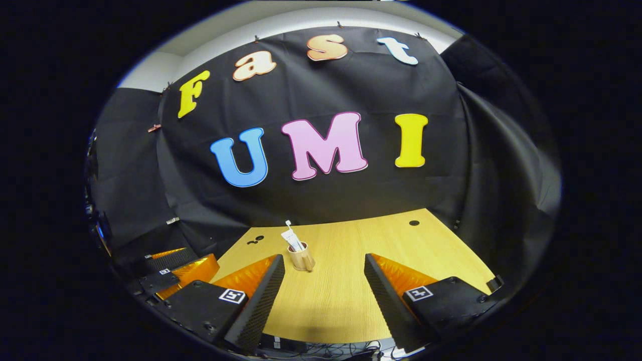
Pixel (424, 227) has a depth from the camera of 64 cm.
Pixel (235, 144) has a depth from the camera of 71 cm.
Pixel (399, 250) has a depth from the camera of 54 cm.
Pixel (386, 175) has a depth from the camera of 75 cm.
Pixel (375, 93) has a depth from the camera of 60 cm.
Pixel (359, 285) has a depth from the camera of 42 cm.
